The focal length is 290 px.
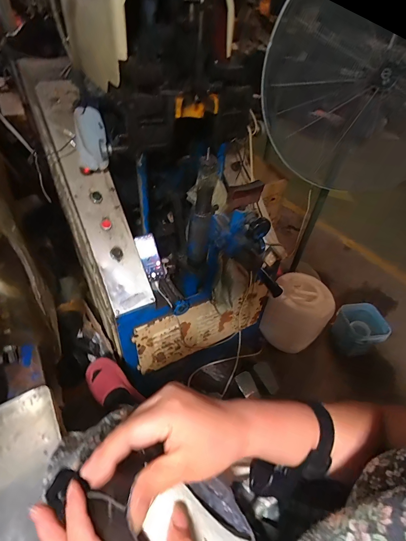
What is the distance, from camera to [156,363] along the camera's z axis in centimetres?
108.9

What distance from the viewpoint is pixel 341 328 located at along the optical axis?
1508mm

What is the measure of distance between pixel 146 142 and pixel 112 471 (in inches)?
27.42

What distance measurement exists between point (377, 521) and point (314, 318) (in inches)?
46.95

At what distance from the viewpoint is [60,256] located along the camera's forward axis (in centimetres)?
167.5

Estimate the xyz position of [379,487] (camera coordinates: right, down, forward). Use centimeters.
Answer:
(15.7, 19.4, 25.5)

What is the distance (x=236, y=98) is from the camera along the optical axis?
2.449ft

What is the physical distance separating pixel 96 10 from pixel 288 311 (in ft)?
4.011

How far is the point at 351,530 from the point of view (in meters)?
0.231

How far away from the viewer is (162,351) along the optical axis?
1041 mm

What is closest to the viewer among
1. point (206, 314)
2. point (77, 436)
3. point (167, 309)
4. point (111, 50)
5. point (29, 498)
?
point (29, 498)

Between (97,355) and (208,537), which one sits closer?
(208,537)

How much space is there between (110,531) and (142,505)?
0.137 ft

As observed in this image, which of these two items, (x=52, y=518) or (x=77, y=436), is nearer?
(x=52, y=518)

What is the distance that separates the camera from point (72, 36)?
904 millimetres

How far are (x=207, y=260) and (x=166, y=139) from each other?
38.9 cm

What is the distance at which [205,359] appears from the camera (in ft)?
4.616

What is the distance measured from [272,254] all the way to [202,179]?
1.333ft

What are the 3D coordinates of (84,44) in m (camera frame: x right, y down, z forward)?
(-0.351, -0.669, 0.847)

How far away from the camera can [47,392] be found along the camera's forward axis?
53.1cm

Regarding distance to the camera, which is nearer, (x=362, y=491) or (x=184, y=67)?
(x=362, y=491)

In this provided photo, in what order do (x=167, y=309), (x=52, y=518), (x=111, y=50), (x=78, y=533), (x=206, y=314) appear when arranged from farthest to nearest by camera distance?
(x=206, y=314) > (x=167, y=309) > (x=111, y=50) > (x=52, y=518) > (x=78, y=533)

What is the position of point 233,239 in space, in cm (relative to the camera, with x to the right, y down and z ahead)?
(7.9, -8.1, 74.0)
